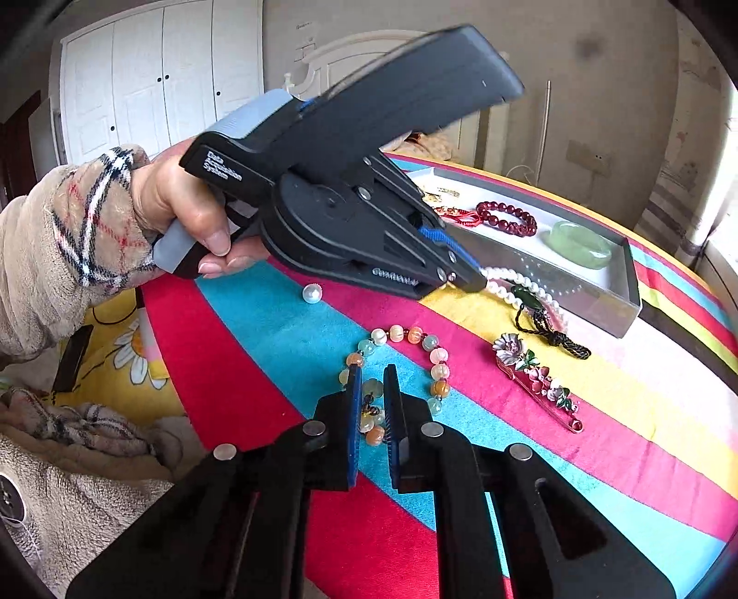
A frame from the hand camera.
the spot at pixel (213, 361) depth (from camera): 16cm
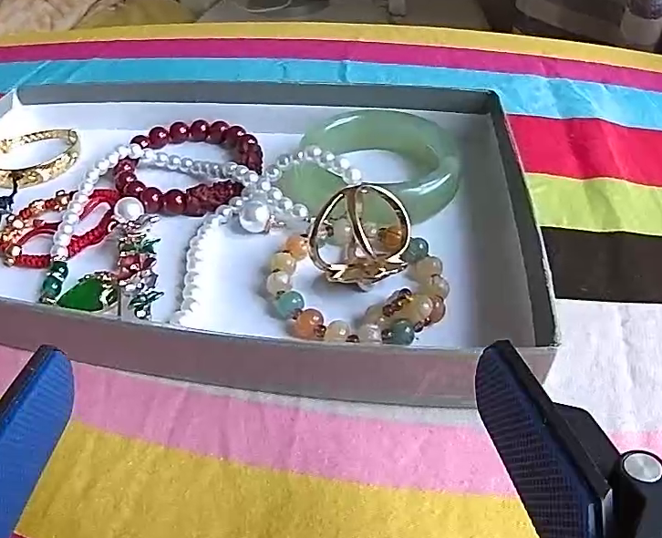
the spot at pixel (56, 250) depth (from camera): 22cm
